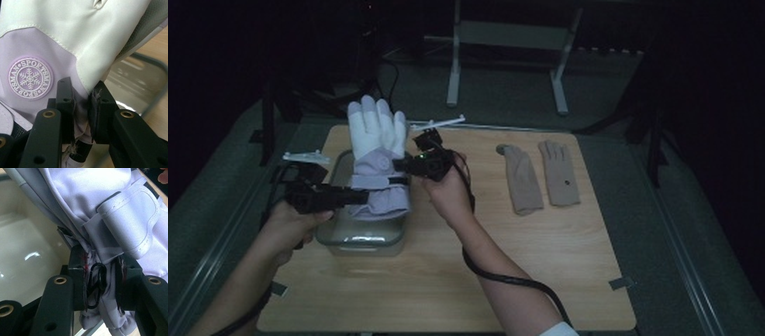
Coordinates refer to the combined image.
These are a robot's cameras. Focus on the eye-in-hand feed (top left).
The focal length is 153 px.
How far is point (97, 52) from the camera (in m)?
0.085
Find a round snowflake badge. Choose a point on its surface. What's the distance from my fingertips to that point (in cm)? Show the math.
Where the fingertips would meet: at (76, 92), depth ≈ 11.2 cm
Round snowflake badge: at (29, 78), depth ≈ 9.5 cm
Forward = object depth − fingertip depth = 9.5 − 11.2 = -1.7 cm
Right of the fingertips ≈ -3.0 cm
Down from the fingertips ≈ -1.0 cm
Straight-line distance = √(forward² + right² + down²) = √((-1.7)² + (-3.0)² + (-1.0)²) = 3.6 cm
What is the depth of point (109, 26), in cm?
8.1
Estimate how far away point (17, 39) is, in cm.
8.8
